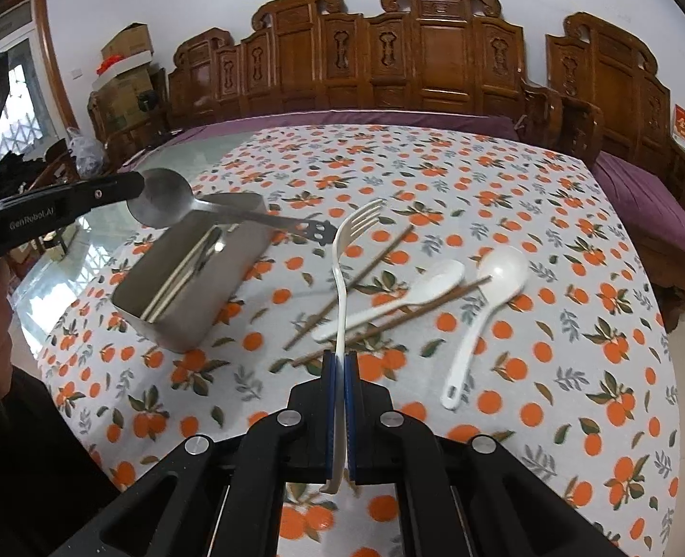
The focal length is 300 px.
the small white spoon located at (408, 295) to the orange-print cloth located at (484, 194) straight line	23.4 cm
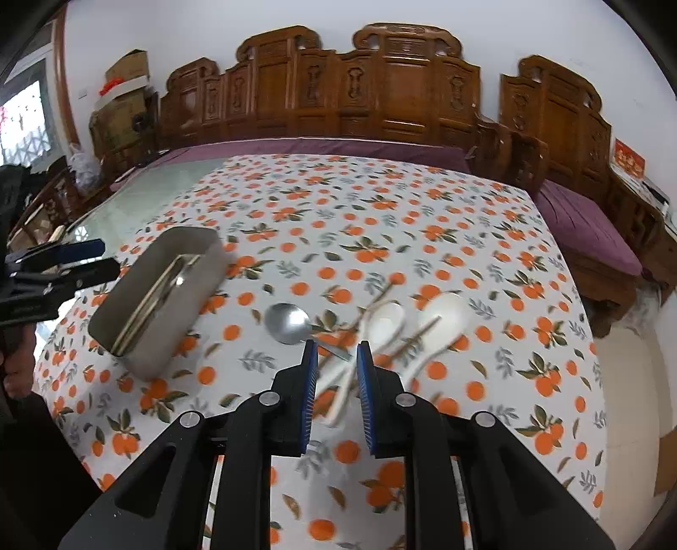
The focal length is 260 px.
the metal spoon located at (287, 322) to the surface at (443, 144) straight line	114.7 cm
